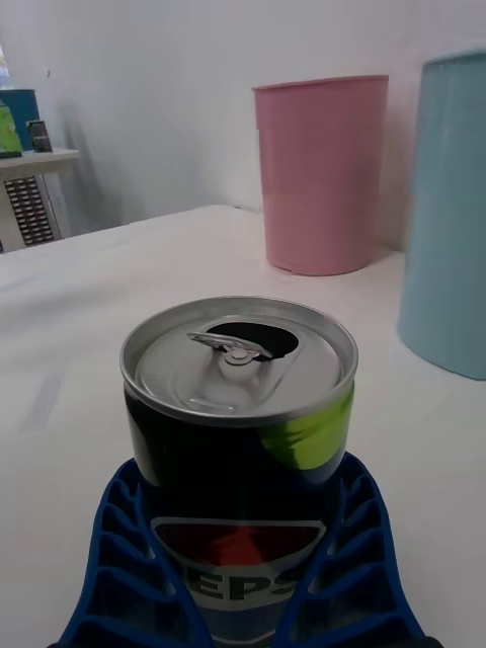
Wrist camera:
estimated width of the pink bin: 5.8in.
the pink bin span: 8.7in.
